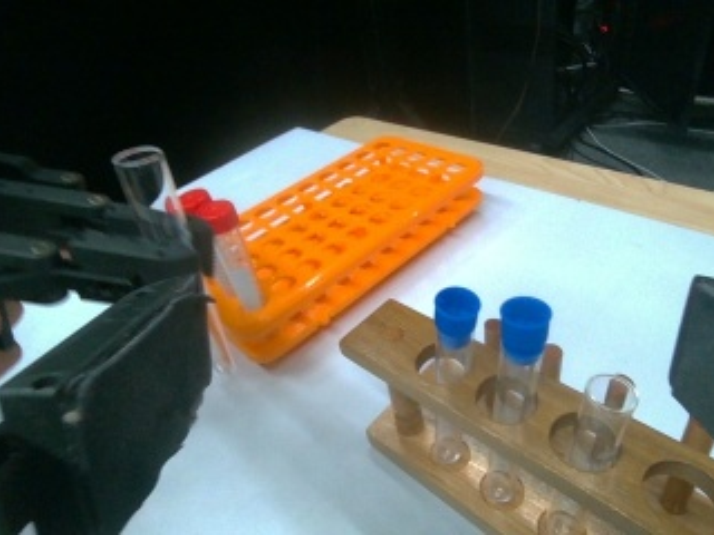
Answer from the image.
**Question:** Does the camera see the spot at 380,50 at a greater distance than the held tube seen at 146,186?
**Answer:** Yes.

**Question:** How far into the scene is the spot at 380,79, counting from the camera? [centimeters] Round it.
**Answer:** Approximately 163 centimeters.

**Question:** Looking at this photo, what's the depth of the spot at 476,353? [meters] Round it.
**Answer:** Approximately 0.19 meters.

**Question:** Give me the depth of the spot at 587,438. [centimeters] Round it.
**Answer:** Approximately 15 centimeters.

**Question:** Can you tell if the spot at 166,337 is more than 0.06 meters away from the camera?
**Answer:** Yes.

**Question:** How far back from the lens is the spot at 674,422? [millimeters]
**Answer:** Approximately 240 millimeters.

